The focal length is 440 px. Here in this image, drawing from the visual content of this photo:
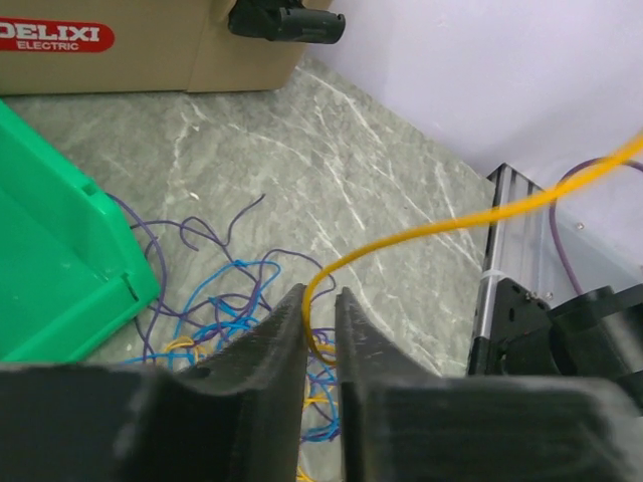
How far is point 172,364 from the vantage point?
284 mm

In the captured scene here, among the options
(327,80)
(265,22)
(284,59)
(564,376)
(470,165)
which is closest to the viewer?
(265,22)

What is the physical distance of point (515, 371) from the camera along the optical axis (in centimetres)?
37.0

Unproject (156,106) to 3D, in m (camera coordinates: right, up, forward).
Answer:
(-0.142, 0.116, 0.380)

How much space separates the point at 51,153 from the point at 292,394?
20.6cm

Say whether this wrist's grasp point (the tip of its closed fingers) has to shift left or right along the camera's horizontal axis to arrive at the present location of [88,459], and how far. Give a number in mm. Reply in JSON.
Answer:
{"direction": "left", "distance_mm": 17}

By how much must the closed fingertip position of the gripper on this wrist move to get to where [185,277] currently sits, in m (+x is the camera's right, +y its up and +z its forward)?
(-0.098, -0.008, 0.168)

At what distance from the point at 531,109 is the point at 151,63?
0.420 meters

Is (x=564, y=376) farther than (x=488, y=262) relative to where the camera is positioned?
No

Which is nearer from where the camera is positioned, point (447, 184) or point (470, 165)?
point (447, 184)

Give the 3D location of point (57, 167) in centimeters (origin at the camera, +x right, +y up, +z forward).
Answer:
(-13.9, 3.9, 23.3)

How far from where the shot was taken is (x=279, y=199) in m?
0.388

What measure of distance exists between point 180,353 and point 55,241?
0.358 ft

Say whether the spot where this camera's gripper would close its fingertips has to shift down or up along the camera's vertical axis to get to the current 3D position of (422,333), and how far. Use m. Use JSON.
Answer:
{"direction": "down", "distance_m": 0.065}

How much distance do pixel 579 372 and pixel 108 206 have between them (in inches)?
13.04

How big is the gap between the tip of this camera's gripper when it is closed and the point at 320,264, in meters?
0.224

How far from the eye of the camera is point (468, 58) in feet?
1.625

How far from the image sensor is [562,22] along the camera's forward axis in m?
0.433

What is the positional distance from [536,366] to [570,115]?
312 mm

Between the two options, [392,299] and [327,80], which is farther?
[327,80]

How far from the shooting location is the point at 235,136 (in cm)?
40.2

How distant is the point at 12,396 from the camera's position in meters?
0.034

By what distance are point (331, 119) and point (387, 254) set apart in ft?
0.540

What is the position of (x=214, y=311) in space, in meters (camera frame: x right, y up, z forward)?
(-0.076, -0.051, 0.314)

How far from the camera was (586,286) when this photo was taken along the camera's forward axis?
518 mm

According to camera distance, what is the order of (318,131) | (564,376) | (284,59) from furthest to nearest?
(318,131), (284,59), (564,376)

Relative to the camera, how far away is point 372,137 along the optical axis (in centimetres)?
48.8
